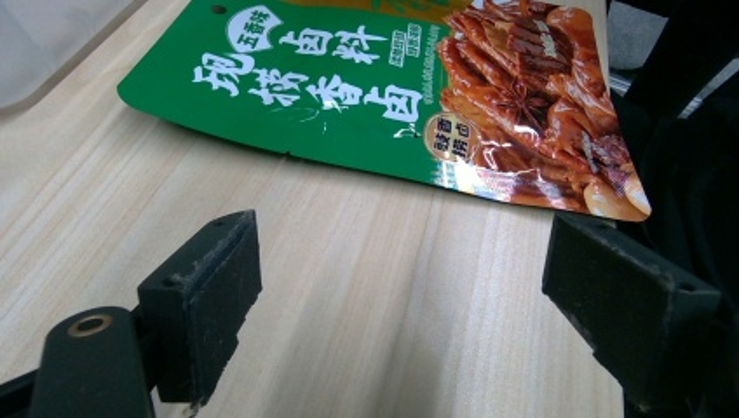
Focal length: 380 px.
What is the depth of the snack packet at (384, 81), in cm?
18.5
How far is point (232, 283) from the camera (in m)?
0.08
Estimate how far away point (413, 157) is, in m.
0.16
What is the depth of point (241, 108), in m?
0.16
